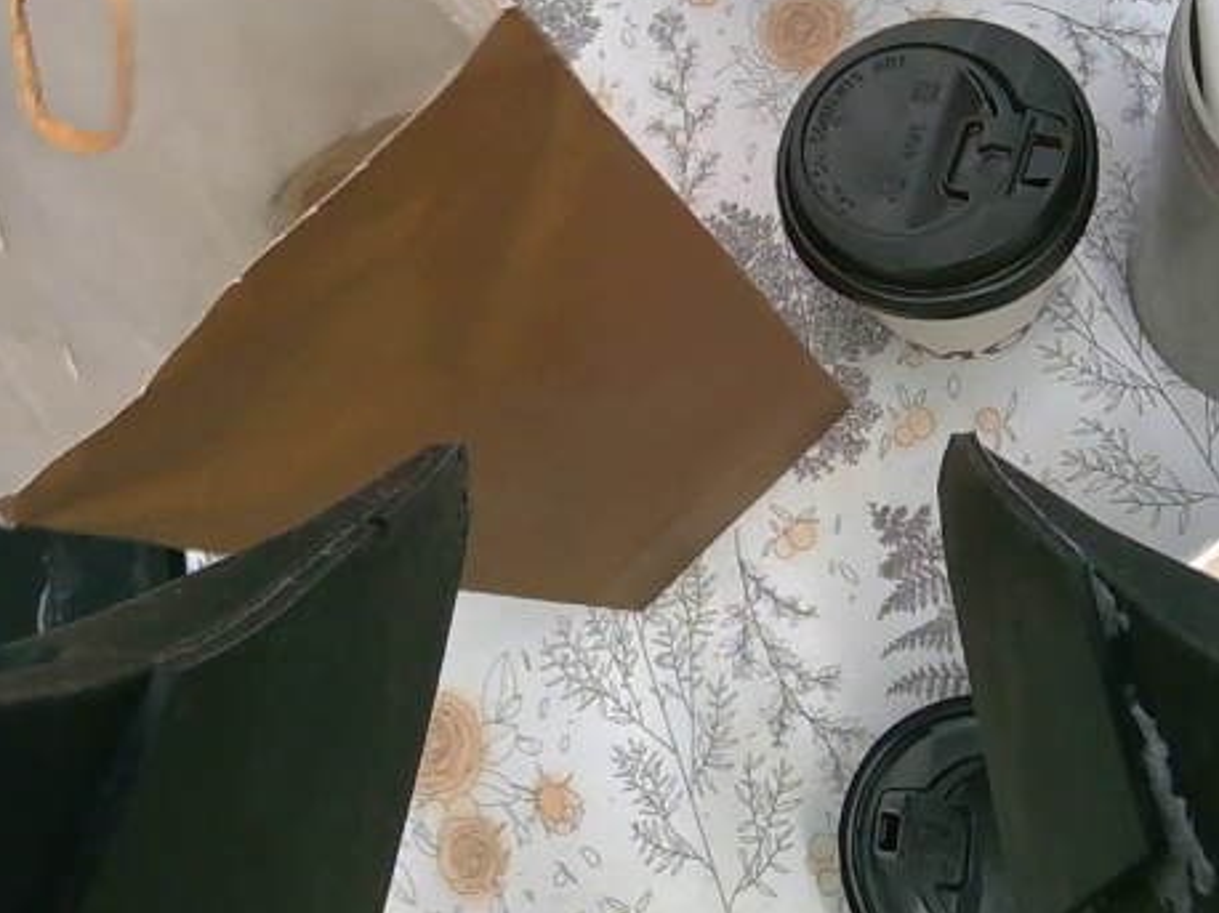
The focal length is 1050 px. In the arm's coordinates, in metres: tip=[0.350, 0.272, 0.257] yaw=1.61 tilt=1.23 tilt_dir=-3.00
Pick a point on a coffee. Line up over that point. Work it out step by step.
Coffee: pixel (935, 177)
Going straight down, the gripper lands at: (906, 611)
Gap right in the image: about 0.027 m
Gap up in the image: about 0.104 m
Image right, in the arm's axes = (cos(yaw), sin(yaw)) = (cos(1.61), sin(1.61)) = (-0.039, 0.999)
Image up, in the arm's axes = (-sin(yaw), cos(yaw)) = (-0.999, -0.039)
Move = gap right * image right + gap up * image up = 0.027 * (-0.039, 0.999) + 0.104 * (-0.999, -0.039) = (-0.105, 0.023) m
Goal = tip + move = (0.350, 0.272) + (-0.105, 0.023) = (0.245, 0.295) m
Distance to move = sqrt((-0.105)^2 + 0.023^2) = 0.107 m
Lined up already (within 0.02 m)? 0.107 >= 0.02, so no
